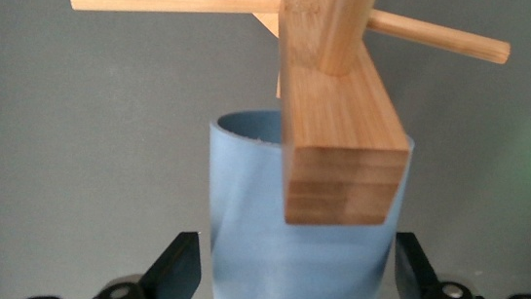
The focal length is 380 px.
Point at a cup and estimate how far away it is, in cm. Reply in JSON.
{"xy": [291, 271], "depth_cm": 12.2}
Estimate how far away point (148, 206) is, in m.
0.557
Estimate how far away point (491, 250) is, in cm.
68.1
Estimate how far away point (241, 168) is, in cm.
12.1
